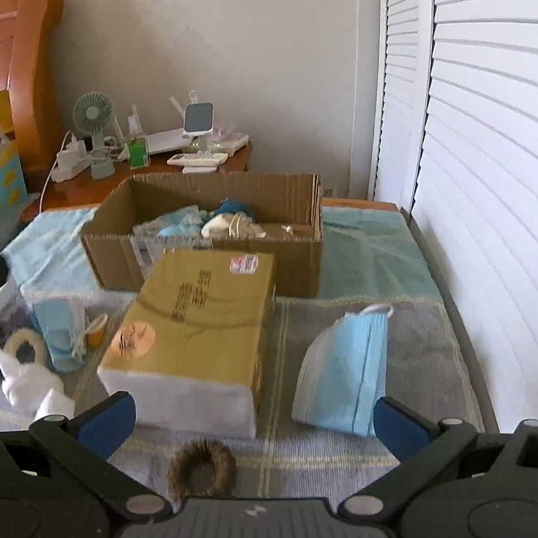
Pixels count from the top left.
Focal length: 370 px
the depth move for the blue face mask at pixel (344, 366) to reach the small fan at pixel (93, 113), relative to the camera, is farther
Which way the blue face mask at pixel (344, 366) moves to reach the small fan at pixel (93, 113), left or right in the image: left.
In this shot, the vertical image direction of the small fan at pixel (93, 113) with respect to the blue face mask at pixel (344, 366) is up.
